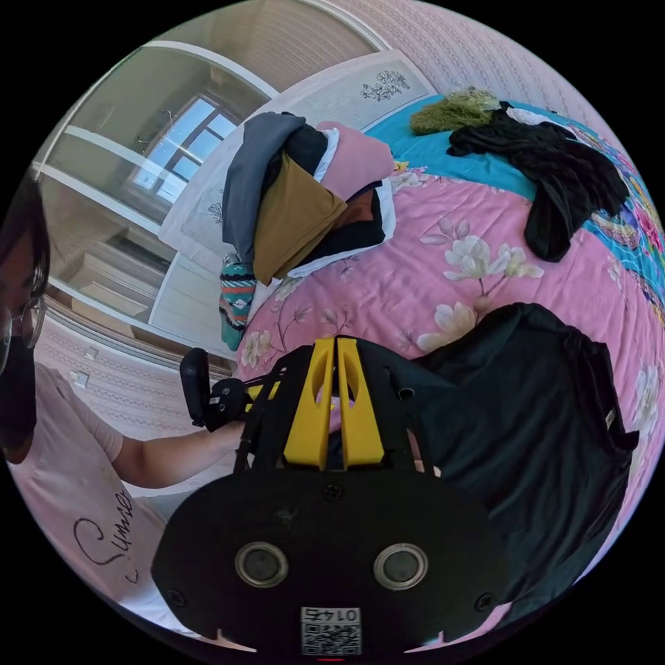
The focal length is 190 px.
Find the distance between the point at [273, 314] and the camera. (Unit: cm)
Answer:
Roughly 53.6 centimetres.
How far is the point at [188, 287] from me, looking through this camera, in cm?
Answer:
About 104.7 centimetres.
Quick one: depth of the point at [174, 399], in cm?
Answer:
Looks like 118.0 centimetres.
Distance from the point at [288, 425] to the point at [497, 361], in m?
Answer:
0.272 metres
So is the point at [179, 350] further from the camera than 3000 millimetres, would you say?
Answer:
No
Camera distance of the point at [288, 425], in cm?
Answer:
The camera is 6.8 centimetres from the point at [288, 425].
